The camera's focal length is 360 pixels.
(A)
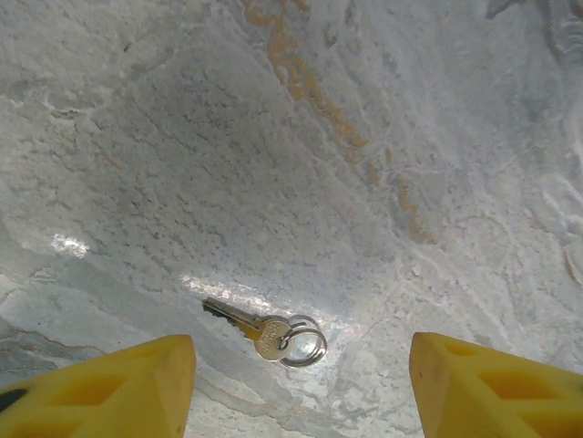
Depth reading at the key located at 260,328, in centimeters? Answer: roughly 14.2 cm
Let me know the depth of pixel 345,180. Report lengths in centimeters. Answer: roughly 13.5 cm
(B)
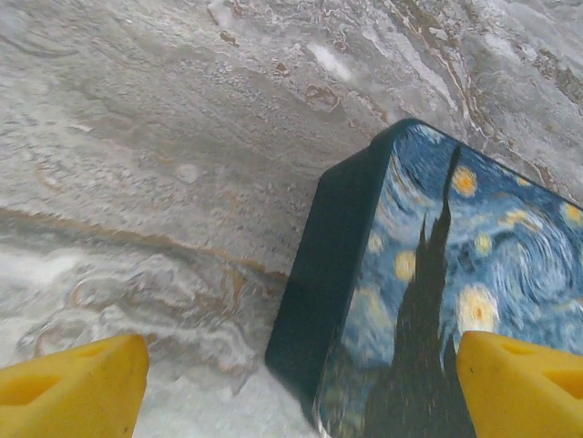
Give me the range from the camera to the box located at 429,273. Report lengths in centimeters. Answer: roughly 14.1 cm
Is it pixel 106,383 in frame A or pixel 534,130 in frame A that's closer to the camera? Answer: pixel 106,383 in frame A
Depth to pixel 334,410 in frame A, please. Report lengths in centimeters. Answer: roughly 16.4 cm
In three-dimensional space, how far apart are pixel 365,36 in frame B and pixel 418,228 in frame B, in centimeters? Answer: roughly 15.8 cm
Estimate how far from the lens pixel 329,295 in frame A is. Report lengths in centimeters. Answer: roughly 14.7 cm
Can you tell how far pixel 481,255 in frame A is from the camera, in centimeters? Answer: roughly 16.1 cm
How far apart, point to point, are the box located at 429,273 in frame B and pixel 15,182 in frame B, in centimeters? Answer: roughly 18.5 cm
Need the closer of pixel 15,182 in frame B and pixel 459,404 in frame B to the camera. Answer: pixel 459,404 in frame B
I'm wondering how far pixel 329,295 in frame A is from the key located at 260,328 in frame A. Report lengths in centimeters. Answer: roughly 3.1 cm
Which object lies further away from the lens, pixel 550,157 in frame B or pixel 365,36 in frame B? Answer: pixel 550,157 in frame B
